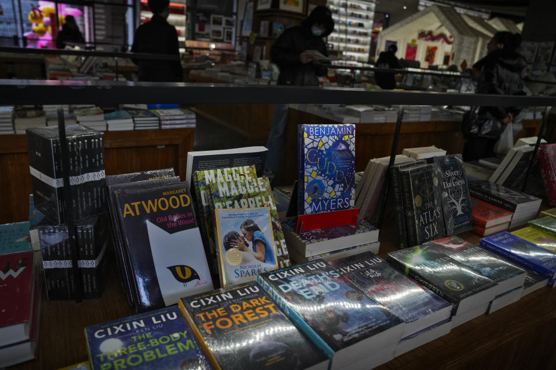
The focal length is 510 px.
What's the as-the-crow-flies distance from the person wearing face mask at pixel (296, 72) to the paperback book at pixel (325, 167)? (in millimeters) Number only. 2197
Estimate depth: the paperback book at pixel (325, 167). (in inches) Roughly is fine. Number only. 57
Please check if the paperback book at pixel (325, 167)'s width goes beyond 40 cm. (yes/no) no
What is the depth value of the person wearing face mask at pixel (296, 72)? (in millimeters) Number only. 3523
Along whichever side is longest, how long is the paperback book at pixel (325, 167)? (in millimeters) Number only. 247
